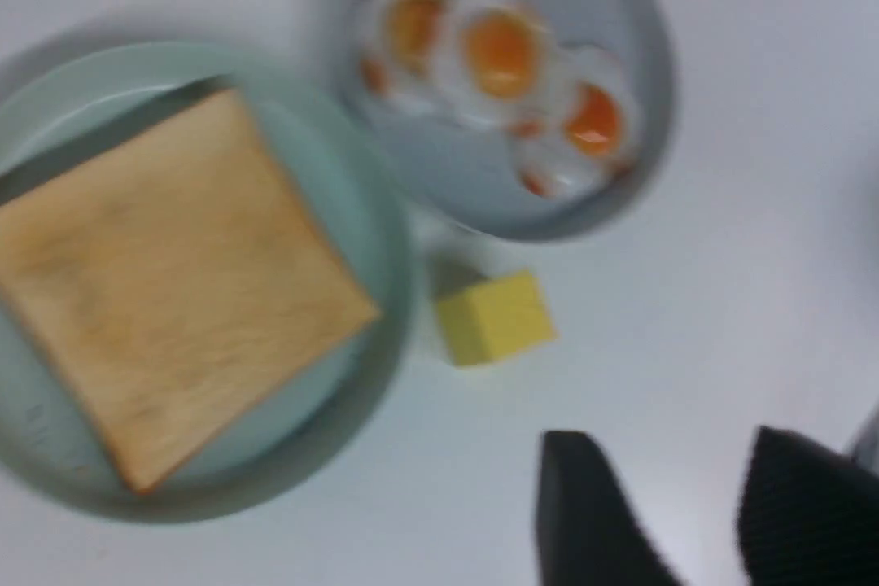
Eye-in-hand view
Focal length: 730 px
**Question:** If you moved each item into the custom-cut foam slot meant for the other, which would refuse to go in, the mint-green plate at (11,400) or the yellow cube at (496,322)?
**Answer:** the mint-green plate

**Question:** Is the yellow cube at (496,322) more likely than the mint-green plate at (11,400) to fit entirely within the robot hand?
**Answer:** yes

